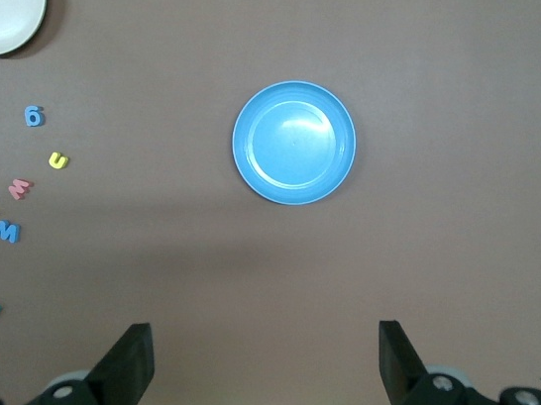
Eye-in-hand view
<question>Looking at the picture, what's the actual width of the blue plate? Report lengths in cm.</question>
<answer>19.6</answer>
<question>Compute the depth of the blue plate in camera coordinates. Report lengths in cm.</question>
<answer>62.9</answer>
